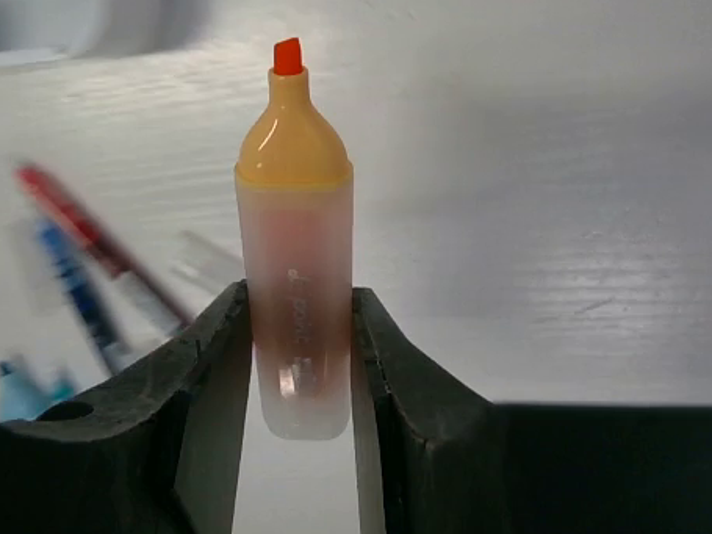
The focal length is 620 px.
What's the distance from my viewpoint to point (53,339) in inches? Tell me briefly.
Maybe 10.3 in.

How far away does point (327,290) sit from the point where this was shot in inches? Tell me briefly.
Looks like 5.3 in.

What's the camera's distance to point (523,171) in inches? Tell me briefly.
Approximately 8.3 in.

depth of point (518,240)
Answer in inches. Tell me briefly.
Around 8.6 in.

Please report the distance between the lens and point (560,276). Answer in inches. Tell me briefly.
Approximately 8.7 in.

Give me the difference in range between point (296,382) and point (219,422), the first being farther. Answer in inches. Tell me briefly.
Approximately 1.9 in.

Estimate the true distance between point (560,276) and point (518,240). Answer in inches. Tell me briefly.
About 0.8 in apart.

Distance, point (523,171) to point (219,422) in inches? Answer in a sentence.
I get 5.8 in.

